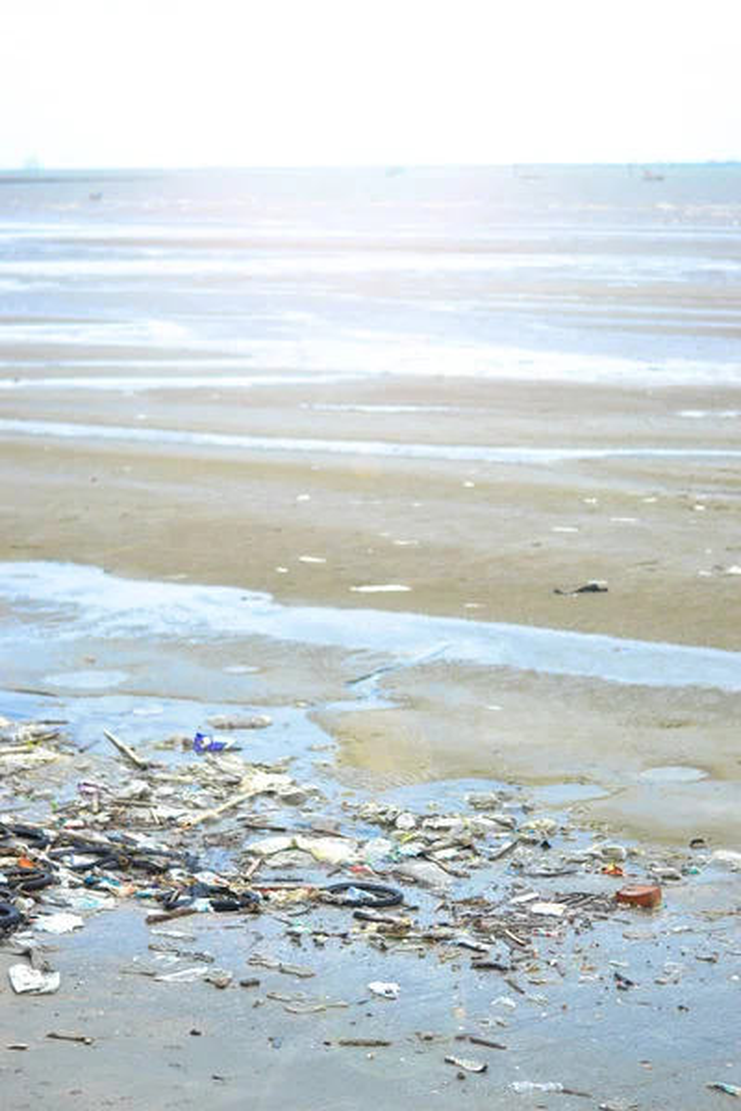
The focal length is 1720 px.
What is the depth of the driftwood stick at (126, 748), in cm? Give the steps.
Edge pixels: (103, 735), (149, 769)
Real size ≈ 31.5 cm
Apparent size = √((149 - 103)² + (769 - 735)²) = 57 px
Distance = focal length × real size / apparent size = 1720 × 31.5 / 57 = 950.5 cm
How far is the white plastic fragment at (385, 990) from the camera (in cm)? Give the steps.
Edge pixels: (368, 989), (400, 991)
Real size ≈ 11.6 cm
Apparent size = √((400 - 368)² + (991 - 989)²) = 32 px
Distance = focal length × real size / apparent size = 1720 × 11.6 / 32 = 623.5 cm
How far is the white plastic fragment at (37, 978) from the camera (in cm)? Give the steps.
Edge pixels: (8, 979), (61, 979)
Real size ≈ 19.1 cm
Apparent size = 61 - 8 = 53 px
Distance = focal length × real size / apparent size = 1720 × 19.1 / 53 = 619.8 cm
